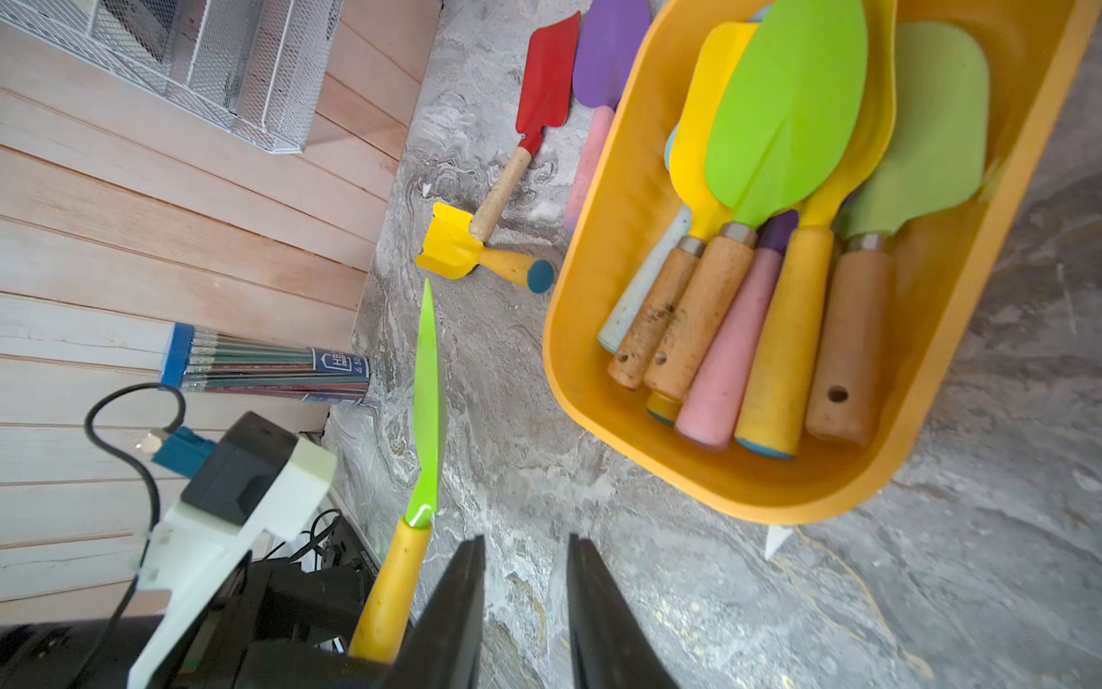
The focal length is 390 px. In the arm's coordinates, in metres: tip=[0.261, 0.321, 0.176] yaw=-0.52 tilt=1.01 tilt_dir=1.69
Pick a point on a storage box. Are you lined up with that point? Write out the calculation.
Storage box: pixel (794, 496)
Spot straight below the gripper: (735, 508)
Offset right in the picture ~ 0.039 m
Offset up in the picture ~ 0.011 m
Picture right, in the arm's axes = (cos(yaw), sin(yaw)) = (cos(-0.52), sin(-0.52)) = (0.868, -0.497)
Picture up, in the arm's axes = (-sin(yaw), cos(yaw)) = (0.497, 0.868)
Move = offset right * picture right + offset up * picture up = 0.039 * (0.868, -0.497) + 0.011 * (0.497, 0.868) = (0.039, -0.010) m
Target = tip + move = (0.261, 0.321) + (0.039, -0.010) = (0.300, 0.311) m
Distance to move = sqrt(0.039**2 + (-0.010)**2) = 0.040 m
Lined up (within 0.02 m)? 0.040 >= 0.02, so no
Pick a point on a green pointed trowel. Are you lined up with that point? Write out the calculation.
Green pointed trowel: pixel (376, 639)
Spot straight below the gripper: (735, 508)
Offset right in the picture ~ -0.115 m
Offset up in the picture ~ -0.052 m
Picture right, in the arm's axes = (cos(yaw), sin(yaw)) = (cos(-0.52), sin(-0.52)) = (0.868, -0.497)
Picture up, in the arm's axes = (-sin(yaw), cos(yaw)) = (0.497, 0.868)
Move = offset right * picture right + offset up * picture up = -0.115 * (0.868, -0.497) + (-0.052) * (0.497, 0.868) = (-0.126, 0.012) m
Target = tip + move = (0.261, 0.321) + (-0.126, 0.012) = (0.135, 0.333) m
Distance to move = sqrt((-0.126)**2 + 0.012**2) = 0.127 m
Lined up (within 0.02 m)? 0.127 >= 0.02, so no
